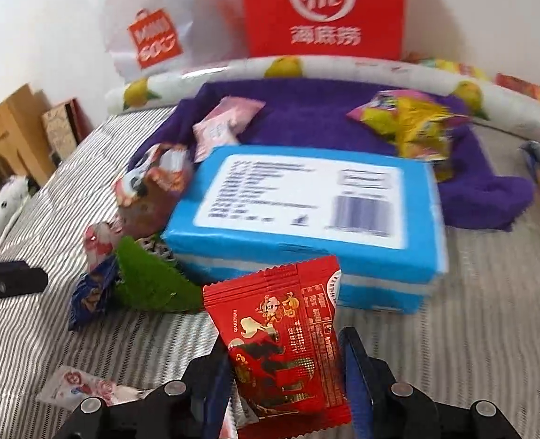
viewer distance to the small pink-white packet located at (81, 386) - 14.5 centimeters
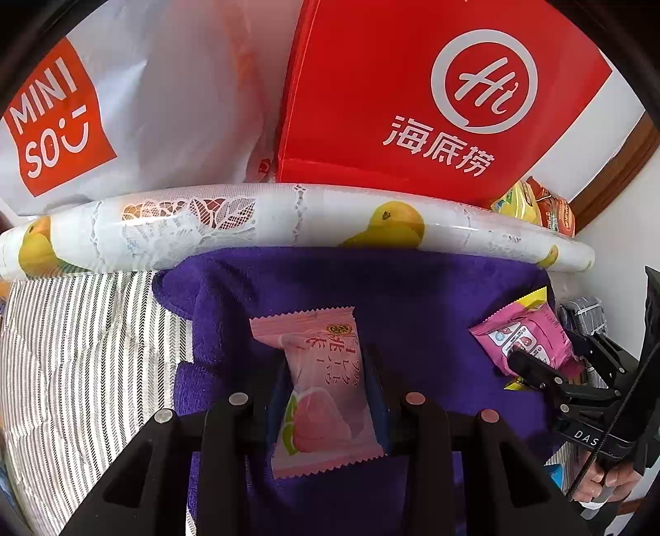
viewer distance to the white bag located at (173, 103) - 8.3 centimeters
